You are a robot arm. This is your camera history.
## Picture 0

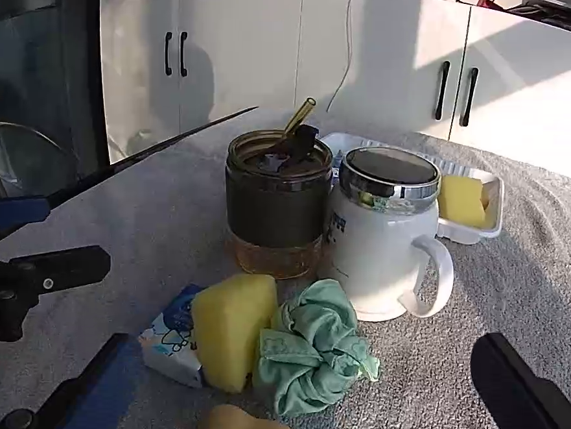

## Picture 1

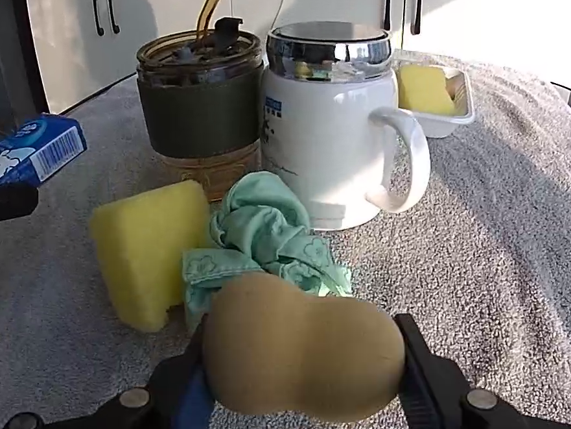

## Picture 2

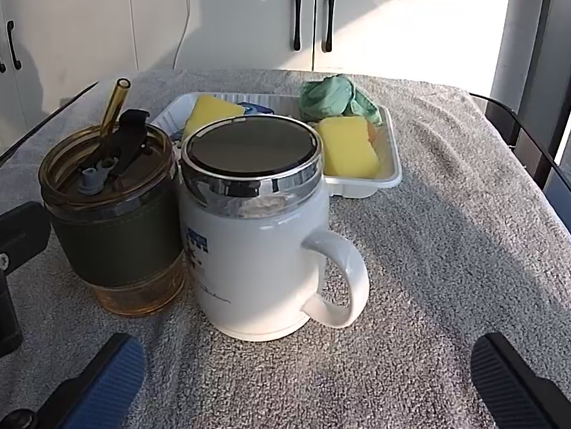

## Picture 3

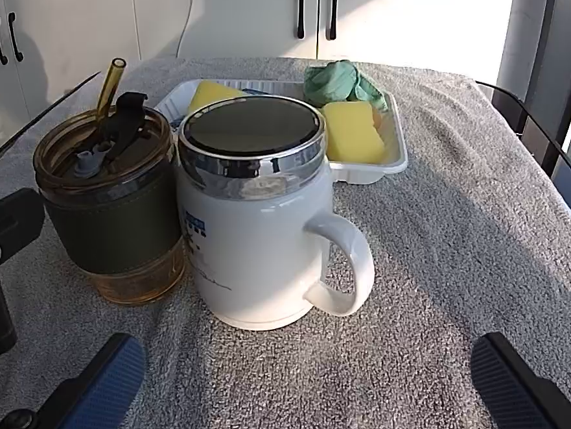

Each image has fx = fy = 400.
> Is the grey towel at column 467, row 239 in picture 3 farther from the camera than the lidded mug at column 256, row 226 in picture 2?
Yes
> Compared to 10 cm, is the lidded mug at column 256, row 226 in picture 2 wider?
No
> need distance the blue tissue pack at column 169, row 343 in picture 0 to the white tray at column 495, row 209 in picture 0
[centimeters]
38.7
